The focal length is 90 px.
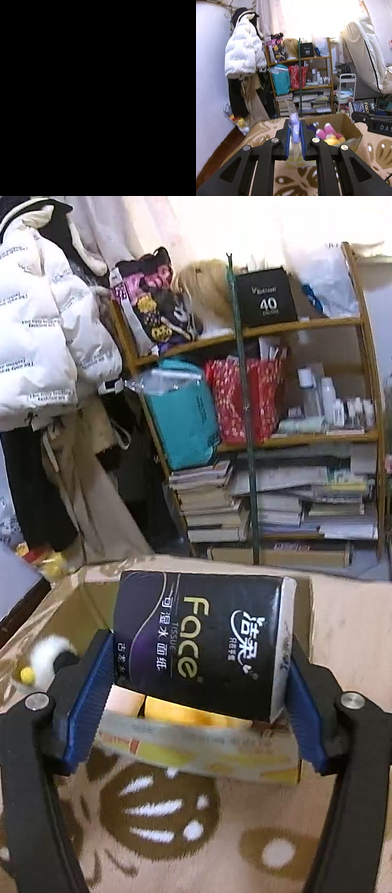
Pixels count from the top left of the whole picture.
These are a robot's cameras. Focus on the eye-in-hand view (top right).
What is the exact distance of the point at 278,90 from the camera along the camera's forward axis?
1.021 metres

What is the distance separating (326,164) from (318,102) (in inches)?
42.97

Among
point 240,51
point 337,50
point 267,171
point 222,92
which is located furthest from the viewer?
point 337,50

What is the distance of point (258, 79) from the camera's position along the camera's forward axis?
3.303ft

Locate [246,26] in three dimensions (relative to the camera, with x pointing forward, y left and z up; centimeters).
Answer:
(61.6, 47.0, 69.5)

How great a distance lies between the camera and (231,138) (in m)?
0.929

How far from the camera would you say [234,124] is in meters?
1.048

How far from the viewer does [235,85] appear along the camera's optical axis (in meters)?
0.815

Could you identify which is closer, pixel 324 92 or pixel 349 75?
pixel 349 75

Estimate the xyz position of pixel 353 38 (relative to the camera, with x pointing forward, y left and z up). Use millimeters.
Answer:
(635, -580, 583)

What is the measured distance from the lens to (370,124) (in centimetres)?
9.2

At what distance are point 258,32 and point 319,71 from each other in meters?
0.942

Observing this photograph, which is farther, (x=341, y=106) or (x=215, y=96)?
(x=341, y=106)

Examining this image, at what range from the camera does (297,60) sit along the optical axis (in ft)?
3.038

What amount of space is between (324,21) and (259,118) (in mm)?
1457

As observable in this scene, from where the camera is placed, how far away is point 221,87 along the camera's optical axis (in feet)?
2.843

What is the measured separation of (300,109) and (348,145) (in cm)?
77.6

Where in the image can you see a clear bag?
[294,128]
